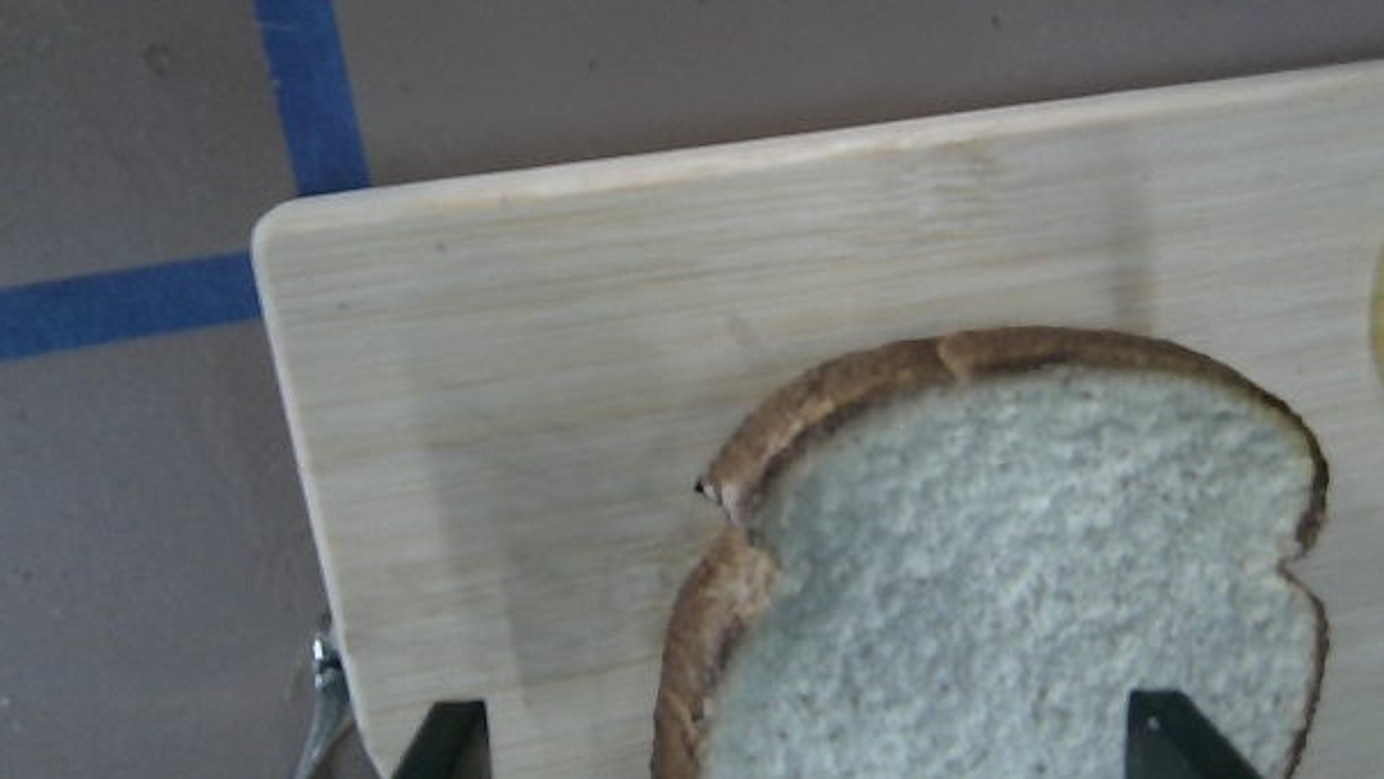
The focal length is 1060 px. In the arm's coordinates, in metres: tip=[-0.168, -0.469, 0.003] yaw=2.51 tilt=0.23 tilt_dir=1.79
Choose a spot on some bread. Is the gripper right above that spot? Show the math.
Bread: pixel (994, 531)
Where the gripper would land: (802, 725)
Gap right in the image ≈ 0.019 m
Gap up in the image ≈ 0.040 m
Image right, in the arm's axes = (cos(yaw), sin(yaw)) = (cos(2.51), sin(2.51)) = (-0.807, 0.590)
Image up, in the arm's axes = (-sin(yaw), cos(yaw)) = (-0.590, -0.807)
Move = gap right * image right + gap up * image up = 0.019 * (-0.807, 0.590) + 0.040 * (-0.590, -0.807) = (-0.039, -0.021) m
Target = tip + move = (-0.168, -0.469) + (-0.039, -0.021) = (-0.207, -0.490) m
Length of the move = sqrt((-0.039)^2 + (-0.021)^2) = 0.044 m
Lined up (within 0.02 m)? 0.044 >= 0.02, so no
